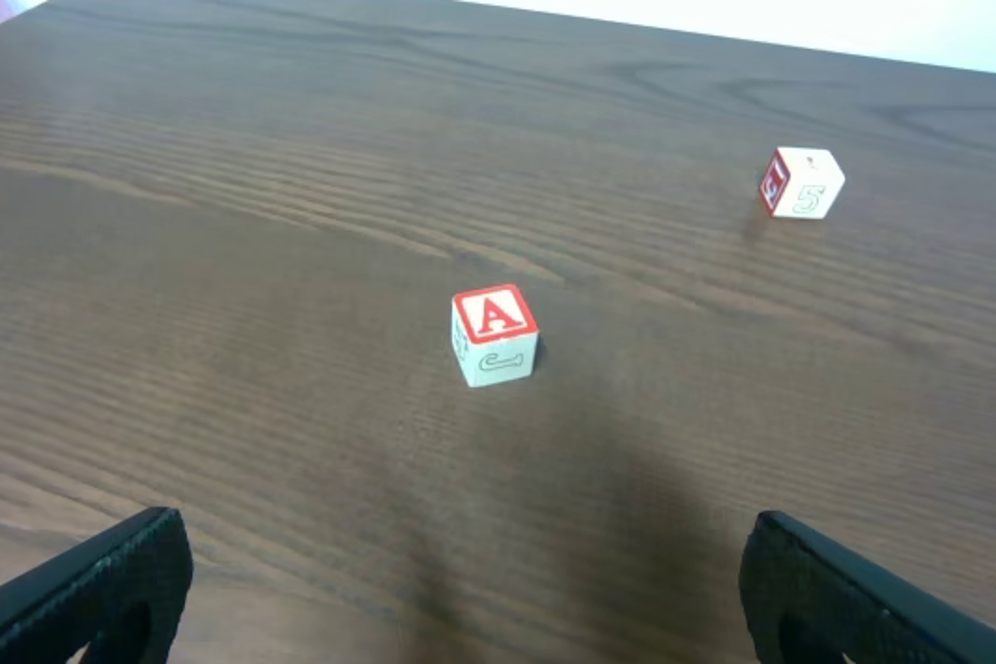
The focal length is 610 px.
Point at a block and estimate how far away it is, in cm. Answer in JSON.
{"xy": [496, 330], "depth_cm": 25.2}
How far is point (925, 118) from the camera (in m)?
0.437
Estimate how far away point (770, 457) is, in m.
0.249
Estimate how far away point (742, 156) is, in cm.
39.7
